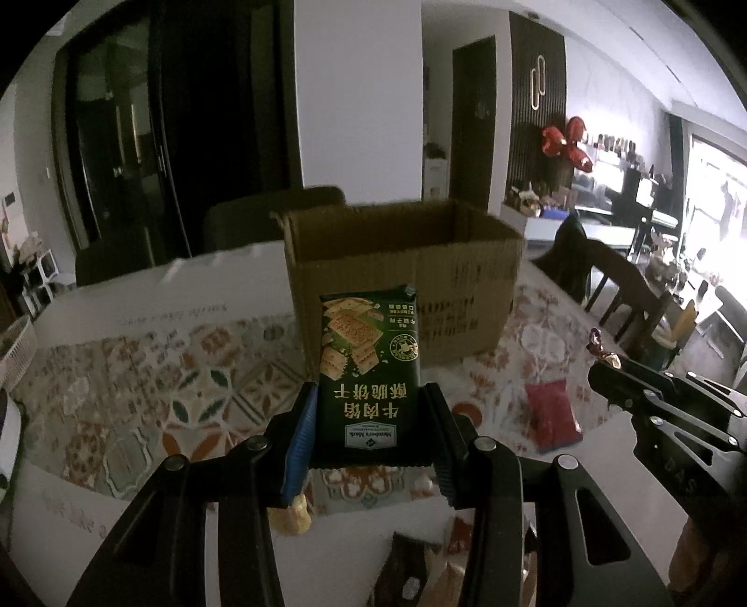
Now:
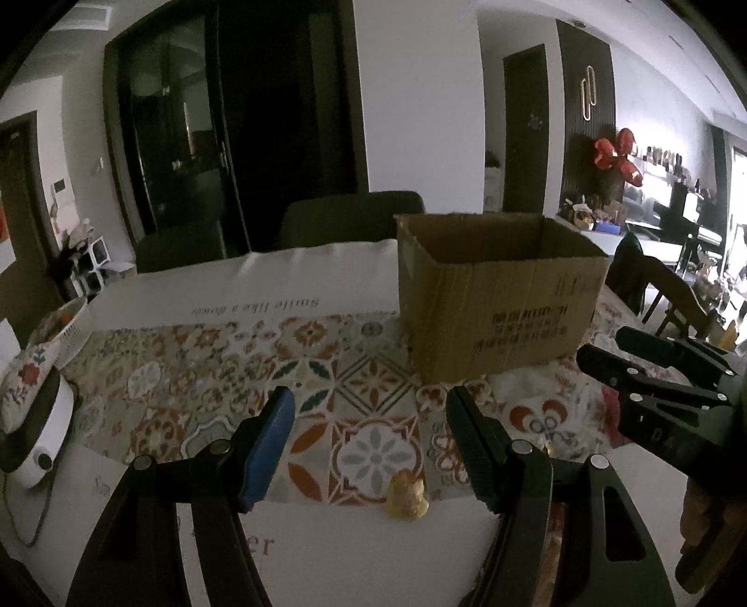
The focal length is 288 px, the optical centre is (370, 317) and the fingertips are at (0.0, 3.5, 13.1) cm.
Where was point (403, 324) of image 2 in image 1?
[299, 326]
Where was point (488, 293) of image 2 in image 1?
[362, 290]
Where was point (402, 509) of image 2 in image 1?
[284, 524]
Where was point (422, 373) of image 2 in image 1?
[311, 379]
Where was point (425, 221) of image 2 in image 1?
[319, 216]
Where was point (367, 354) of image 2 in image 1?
[264, 360]
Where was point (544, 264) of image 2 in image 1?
[432, 253]
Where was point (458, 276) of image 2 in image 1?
[322, 274]
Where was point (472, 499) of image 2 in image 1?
[363, 514]
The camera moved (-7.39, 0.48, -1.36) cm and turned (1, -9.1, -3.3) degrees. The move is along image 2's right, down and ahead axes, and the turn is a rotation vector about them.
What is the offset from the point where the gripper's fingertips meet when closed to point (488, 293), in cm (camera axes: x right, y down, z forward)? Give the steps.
Match in image 1: (362, 290)
Lens distortion: too large to triangulate
Estimated depth ≈ 24.1 cm
Right of the camera ≈ 10.6 cm
Down from the camera ≈ -2.1 cm
Offset = (right, down, depth) − fingertips = (10.6, -2.1, 24.1) − (0.0, 3.5, 13.1) = (10.6, -5.6, 11.0) cm
Between the fingers? no
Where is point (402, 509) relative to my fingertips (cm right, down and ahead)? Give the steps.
Match in image 1: (284, 524)
Lens distortion: too large to triangulate
Estimated depth ≈ 19.2 cm
Right of the camera ≈ 2.6 cm
Down from the camera ≈ 15.4 cm
Offset = (right, down, depth) − fingertips = (2.6, 15.4, 19.2) − (0.0, 3.5, 13.1) = (2.6, 11.9, 6.1) cm
Between the fingers? no
